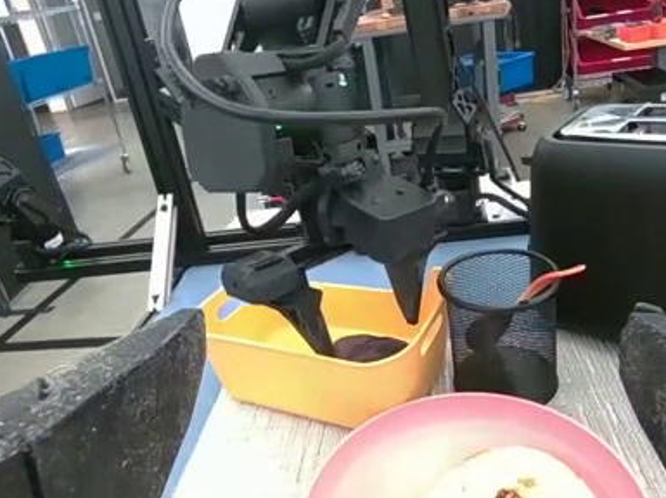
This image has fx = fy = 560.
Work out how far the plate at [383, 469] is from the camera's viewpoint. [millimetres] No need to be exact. roughly 370 mm
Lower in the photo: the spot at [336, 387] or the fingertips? the spot at [336, 387]
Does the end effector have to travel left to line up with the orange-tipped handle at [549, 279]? no
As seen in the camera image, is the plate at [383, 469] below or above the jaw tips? below
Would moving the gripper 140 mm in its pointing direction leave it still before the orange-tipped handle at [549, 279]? yes
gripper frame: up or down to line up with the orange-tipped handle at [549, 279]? down
